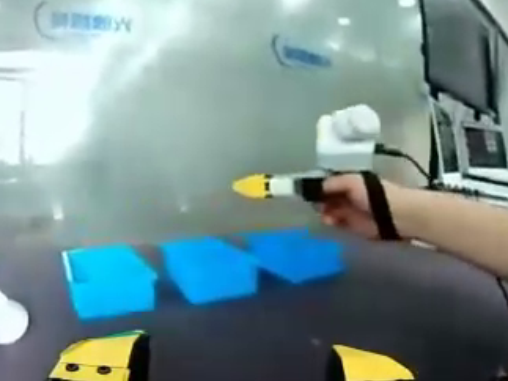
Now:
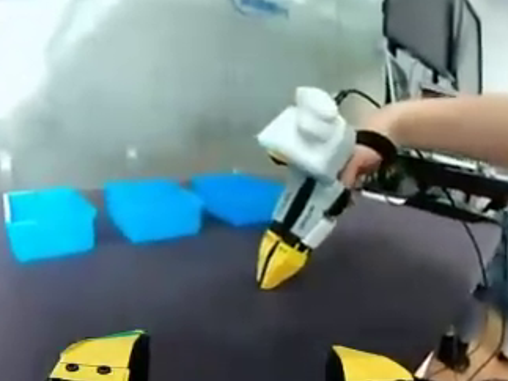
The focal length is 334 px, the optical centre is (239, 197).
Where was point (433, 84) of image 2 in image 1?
[475, 121]
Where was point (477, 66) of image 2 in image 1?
out of view
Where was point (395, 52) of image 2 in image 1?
[437, 96]
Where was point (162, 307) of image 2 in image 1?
[223, 367]
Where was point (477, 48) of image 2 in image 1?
out of view
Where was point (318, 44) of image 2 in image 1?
[361, 92]
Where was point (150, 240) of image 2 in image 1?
[209, 300]
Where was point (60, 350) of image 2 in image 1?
out of view
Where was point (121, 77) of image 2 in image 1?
[172, 135]
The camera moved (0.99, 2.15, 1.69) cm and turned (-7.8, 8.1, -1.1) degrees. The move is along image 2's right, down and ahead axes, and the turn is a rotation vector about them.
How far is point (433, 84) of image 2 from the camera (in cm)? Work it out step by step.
Match in image 1: (475, 121)
Lens distortion: too large to triangulate
Depth: about 126.5 cm
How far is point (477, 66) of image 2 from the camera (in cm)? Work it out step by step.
Match in image 1: out of view, so can't triangulate
Depth: about 256.6 cm
